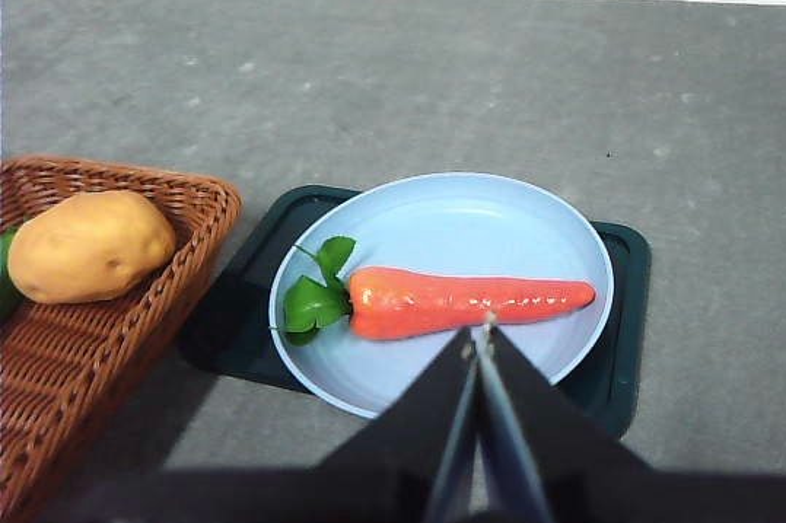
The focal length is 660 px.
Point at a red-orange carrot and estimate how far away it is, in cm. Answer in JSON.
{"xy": [467, 297], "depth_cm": 36.3}
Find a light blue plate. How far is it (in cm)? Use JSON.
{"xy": [439, 220], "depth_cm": 44.5}
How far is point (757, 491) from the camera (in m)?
0.056
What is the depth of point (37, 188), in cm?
43.8
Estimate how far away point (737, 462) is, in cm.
32.1
